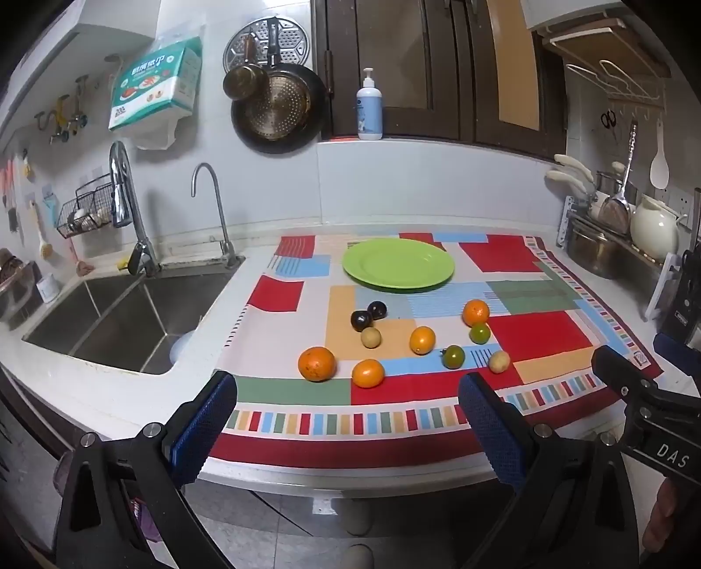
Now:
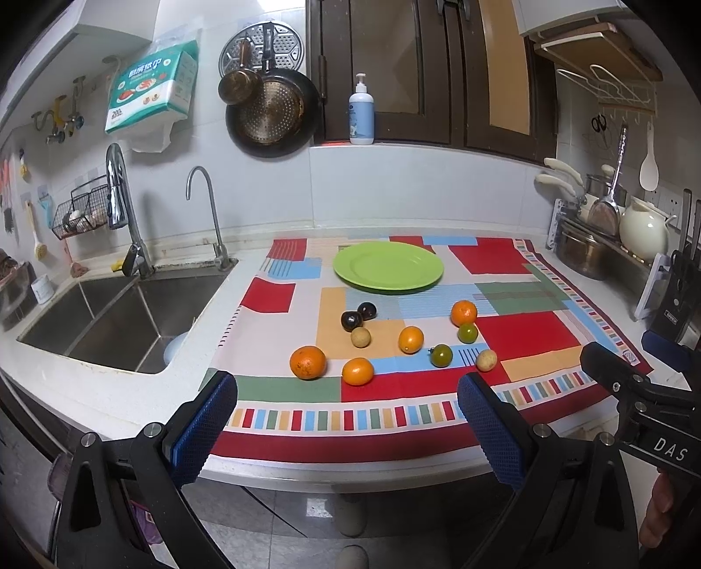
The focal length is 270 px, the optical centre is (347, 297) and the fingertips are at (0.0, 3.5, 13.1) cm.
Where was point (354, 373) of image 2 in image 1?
[364, 375]
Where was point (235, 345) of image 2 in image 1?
[242, 345]
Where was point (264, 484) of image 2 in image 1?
[270, 488]
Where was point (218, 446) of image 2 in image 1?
[222, 449]
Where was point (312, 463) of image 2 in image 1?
[319, 468]
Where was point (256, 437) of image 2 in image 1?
[263, 441]
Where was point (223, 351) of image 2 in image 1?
[230, 352]
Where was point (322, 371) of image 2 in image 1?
[331, 373]
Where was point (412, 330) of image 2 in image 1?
[423, 330]
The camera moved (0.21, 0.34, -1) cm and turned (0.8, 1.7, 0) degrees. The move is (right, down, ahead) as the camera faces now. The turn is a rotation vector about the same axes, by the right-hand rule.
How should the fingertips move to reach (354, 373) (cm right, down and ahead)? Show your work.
Same point in image 1: (364, 375)
Lens distortion: small
Without the rotation = (364, 375) rotated by (-0.8, -1.7, 0) degrees = (356, 379)
Parallax in y = 379 - 373 = 6 px, too small to triangulate
Estimated depth ≈ 28.6 cm
Right of the camera ≈ 0.8 cm
Down from the camera ≈ 8.3 cm
From the fingertips = (right, down, depth) - fingertips = (0.8, 8.3, 28.6) - (0.0, 3.5, 13.1) = (0.8, 4.8, 15.5) cm
Between the fingers? no
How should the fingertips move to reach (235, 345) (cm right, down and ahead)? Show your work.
Same point in image 1: (242, 345)
Lens distortion: small
Without the rotation = (242, 345) rotated by (-0.8, -1.7, 0) degrees = (232, 350)
Parallax in y = 350 - 345 = 5 px, too small to triangulate
Estimated depth ≈ 34.7 cm
Right of the camera ≈ -15.4 cm
Down from the camera ≈ 6.7 cm
From the fingertips = (right, down, depth) - fingertips = (-15.4, 6.7, 34.7) - (0.0, 3.5, 13.1) = (-15.4, 3.2, 21.6) cm
Between the fingers? no
